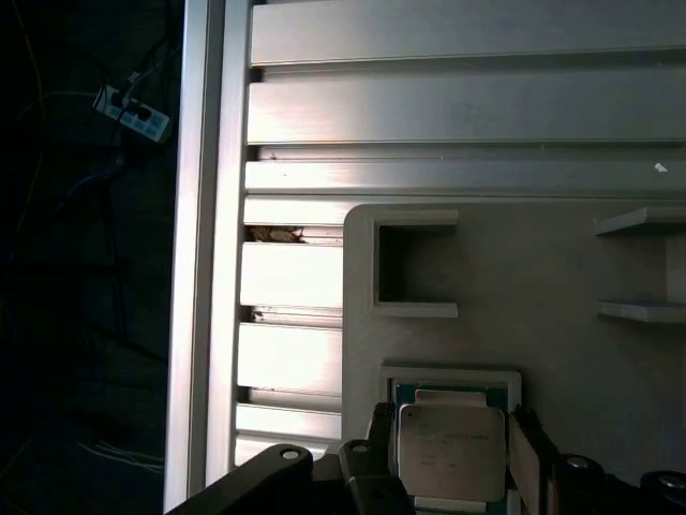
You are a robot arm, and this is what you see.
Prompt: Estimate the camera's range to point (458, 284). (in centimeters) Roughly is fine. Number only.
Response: 18

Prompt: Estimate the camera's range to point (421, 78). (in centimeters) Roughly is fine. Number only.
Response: 19

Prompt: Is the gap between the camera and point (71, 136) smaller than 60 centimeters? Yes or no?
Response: No.

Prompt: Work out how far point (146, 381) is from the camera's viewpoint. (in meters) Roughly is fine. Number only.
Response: 1.11

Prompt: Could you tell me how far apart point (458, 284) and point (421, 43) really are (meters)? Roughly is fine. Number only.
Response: 0.11

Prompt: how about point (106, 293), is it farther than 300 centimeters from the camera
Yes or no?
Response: No.

